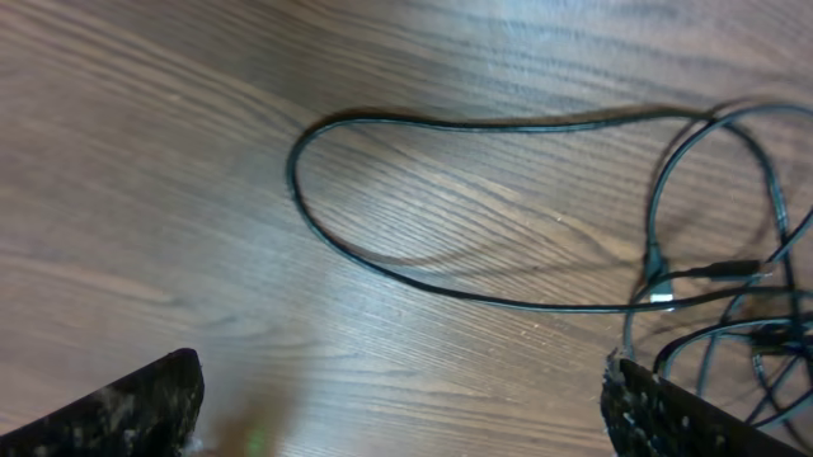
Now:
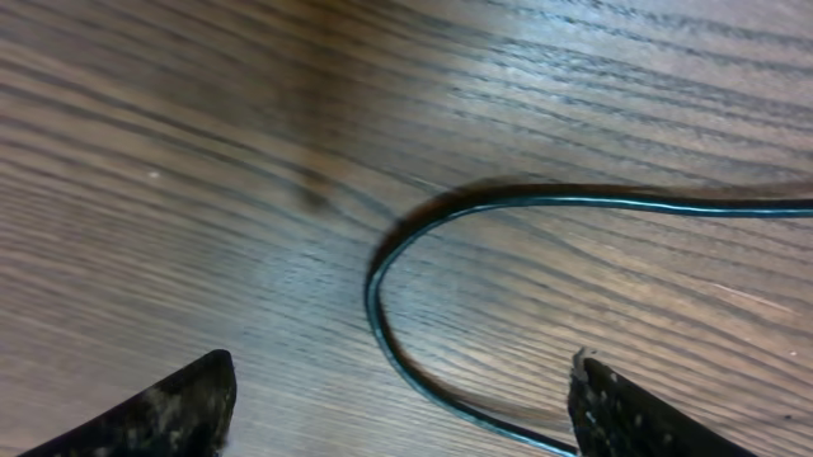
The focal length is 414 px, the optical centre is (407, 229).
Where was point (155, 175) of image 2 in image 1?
[177, 98]
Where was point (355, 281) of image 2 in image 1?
[281, 165]
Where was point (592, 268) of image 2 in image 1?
[408, 162]
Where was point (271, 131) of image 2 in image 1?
[238, 77]
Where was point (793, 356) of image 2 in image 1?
[528, 224]
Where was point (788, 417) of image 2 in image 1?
[535, 267]
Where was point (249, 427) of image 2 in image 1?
[219, 266]
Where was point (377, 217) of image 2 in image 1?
[293, 127]
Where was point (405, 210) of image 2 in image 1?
[308, 123]
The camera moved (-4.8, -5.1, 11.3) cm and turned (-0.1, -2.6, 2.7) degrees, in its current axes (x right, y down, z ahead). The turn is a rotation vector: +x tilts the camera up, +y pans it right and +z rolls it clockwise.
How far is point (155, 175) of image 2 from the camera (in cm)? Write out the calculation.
Same point in image 1: (177, 98)
Lens distortion: small
Corrected for the turn = (177, 98) rotated by (0.1, 2.6, -2.7) degrees = (195, 111)
Disparity in y = 111 - 175 = -64 px
Pixels from centre = 111 - 229 = -118 px
Depth = (focal length * move down - pixels from centre * move ahead) / disparity = (414 * (-5.1) - (-118) * 11.3) / (-64) = (-2111.4 - (-1333.4)) / (-64) = -778 / (-64) = 12.2 cm
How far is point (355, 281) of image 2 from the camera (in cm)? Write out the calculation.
Same point in image 1: (281, 165)
Lens distortion: small
Corrected for the turn = (281, 165) rotated by (0.1, 2.6, -2.7) degrees = (298, 171)
Disparity in y = 171 - 281 = -110 px
Pixels from centre = 171 - 229 = -58 px
Depth = (focal length * move down - pixels from centre * move ahead) / disparity = (414 * (-5.1) - (-58) * 11.3) / (-110) = (-2111.4 - (-655.4)) / (-110) = -1456 / (-110) = 13.2 cm
